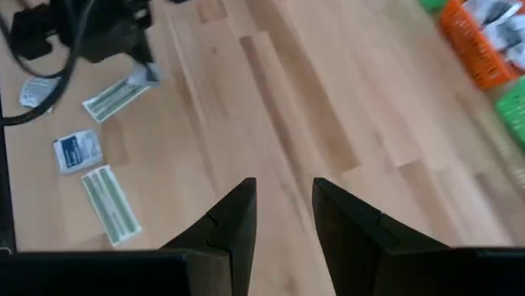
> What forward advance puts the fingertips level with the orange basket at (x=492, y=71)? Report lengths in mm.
around 284mm
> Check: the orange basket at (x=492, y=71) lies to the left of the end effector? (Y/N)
N
